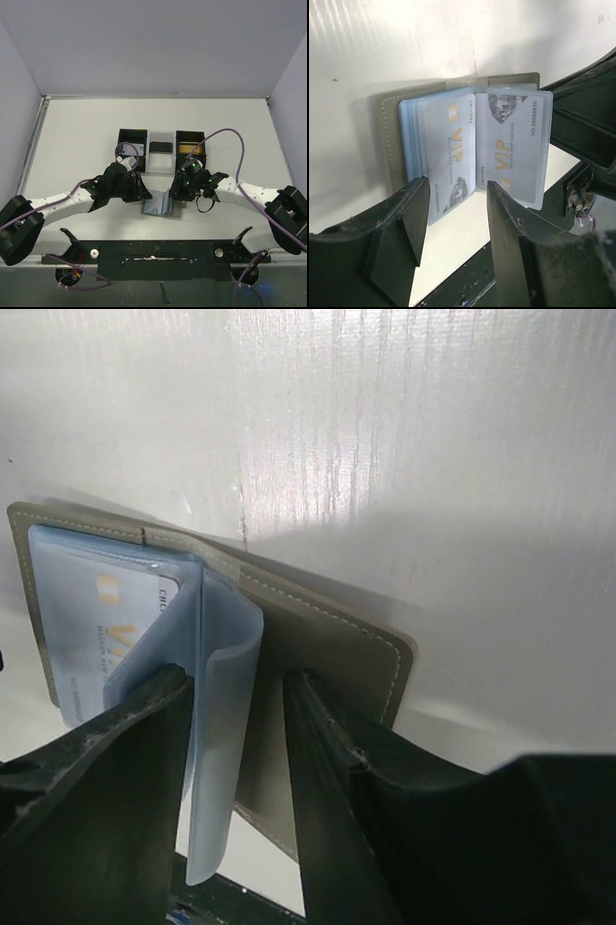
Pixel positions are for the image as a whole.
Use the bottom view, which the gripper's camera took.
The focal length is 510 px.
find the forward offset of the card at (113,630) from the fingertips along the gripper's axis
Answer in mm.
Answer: 33 mm
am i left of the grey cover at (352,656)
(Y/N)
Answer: Y
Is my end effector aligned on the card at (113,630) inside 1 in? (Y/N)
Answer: N
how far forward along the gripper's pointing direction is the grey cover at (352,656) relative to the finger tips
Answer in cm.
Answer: 0.6 cm
